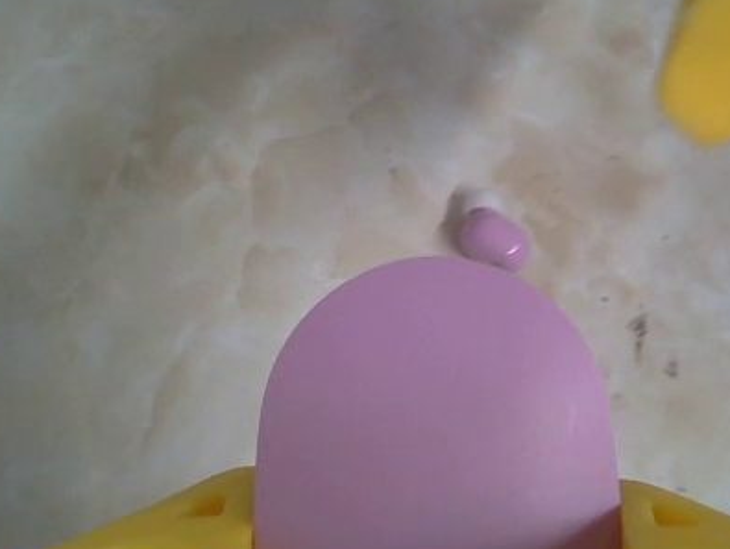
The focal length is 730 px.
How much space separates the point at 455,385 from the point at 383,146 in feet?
0.515

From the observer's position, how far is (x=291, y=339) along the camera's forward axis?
0.079 meters

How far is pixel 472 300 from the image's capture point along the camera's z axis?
8.1 centimetres

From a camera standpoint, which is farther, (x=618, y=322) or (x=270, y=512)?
(x=618, y=322)

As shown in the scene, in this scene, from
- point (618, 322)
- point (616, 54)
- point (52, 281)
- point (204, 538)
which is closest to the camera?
point (204, 538)

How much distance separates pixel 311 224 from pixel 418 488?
14.0cm

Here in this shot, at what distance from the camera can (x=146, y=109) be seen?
20.7 centimetres

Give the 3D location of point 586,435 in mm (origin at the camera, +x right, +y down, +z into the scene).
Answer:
(24, 18, 78)

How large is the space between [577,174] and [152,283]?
5.67 inches

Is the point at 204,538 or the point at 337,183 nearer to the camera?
the point at 204,538

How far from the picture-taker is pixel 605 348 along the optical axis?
0.735ft

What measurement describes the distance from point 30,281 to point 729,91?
0.527 feet

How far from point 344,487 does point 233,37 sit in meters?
0.179

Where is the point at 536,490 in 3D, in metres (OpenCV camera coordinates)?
(0.018, 0.023, 0.076)

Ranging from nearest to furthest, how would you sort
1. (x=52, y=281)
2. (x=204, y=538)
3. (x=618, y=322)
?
(x=204, y=538) → (x=52, y=281) → (x=618, y=322)

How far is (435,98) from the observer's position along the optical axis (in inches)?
9.41

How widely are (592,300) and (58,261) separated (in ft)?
0.508

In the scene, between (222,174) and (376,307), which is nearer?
(376,307)

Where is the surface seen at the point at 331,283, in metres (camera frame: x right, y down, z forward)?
(-0.009, 0.002, 0.204)

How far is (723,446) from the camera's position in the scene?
0.737 feet

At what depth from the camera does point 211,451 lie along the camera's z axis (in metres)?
0.179

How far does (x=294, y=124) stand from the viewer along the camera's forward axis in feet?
0.719

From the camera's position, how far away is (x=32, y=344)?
6.94 inches
